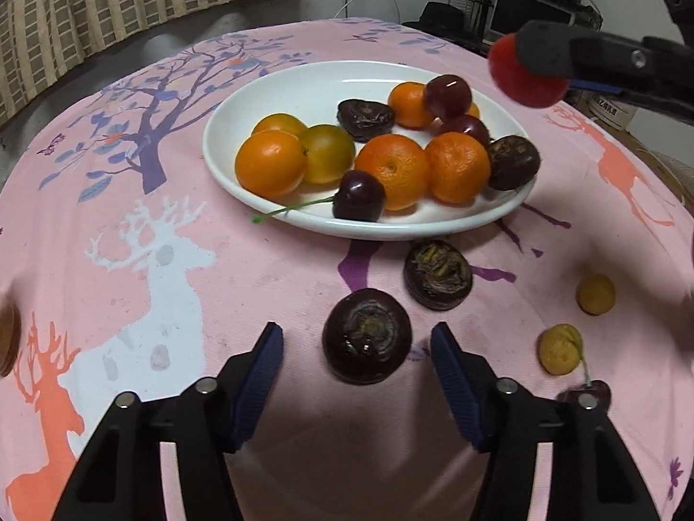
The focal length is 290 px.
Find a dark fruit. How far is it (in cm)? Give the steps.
Pixel: (366, 332)
Edge pixels: (332, 371), (399, 304)
Span in the image = sqrt((399 - 332)**2 + (371 - 304)**2) = 95 px
Physical span ~ 3.9 cm
Distance from the camera = focal length * physical span / span in the image = 290 * 3.9 / 95 = 11.9 cm
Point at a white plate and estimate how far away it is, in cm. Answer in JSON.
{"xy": [308, 92], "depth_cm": 25.9}
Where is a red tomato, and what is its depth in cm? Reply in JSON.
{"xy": [531, 90], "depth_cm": 7.2}
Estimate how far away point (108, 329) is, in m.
0.121
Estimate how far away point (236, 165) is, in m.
0.136
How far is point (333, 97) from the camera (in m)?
0.262
